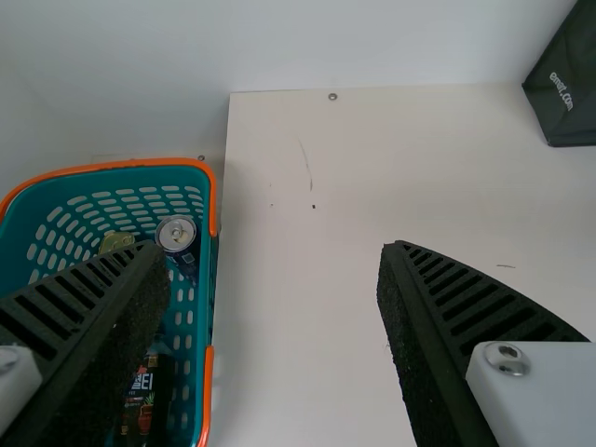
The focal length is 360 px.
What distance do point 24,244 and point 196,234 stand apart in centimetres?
21.3

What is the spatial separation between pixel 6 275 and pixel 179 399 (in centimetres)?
27.6

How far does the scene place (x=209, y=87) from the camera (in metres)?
0.584

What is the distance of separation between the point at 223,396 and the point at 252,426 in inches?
1.72

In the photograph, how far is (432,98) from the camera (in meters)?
0.583

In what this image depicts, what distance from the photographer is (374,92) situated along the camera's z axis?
0.591 meters

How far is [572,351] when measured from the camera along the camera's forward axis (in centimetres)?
6.6

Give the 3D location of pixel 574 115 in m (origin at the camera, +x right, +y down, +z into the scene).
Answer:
(0.382, -0.142, 0.497)

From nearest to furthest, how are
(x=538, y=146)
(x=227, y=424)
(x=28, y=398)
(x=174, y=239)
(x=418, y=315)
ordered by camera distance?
(x=28, y=398) < (x=418, y=315) < (x=227, y=424) < (x=174, y=239) < (x=538, y=146)

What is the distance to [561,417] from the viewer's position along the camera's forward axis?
55mm

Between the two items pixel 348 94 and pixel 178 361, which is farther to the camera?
pixel 348 94

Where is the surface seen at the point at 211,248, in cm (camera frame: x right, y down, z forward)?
(-10.0, 3.5, 42.1)

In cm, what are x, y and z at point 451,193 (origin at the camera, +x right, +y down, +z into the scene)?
(21.3, -3.4, 50.4)

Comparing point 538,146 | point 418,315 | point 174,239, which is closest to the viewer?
point 418,315

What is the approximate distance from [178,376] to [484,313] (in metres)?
0.543

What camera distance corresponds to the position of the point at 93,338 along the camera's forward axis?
76 millimetres

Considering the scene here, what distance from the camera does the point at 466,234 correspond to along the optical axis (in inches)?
18.74

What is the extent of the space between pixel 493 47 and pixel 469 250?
31.3 cm

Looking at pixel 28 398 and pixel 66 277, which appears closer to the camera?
pixel 28 398

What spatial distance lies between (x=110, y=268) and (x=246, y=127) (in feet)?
1.607

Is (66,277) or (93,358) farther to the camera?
(66,277)

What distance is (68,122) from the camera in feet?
2.088

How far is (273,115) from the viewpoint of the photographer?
1.882 ft
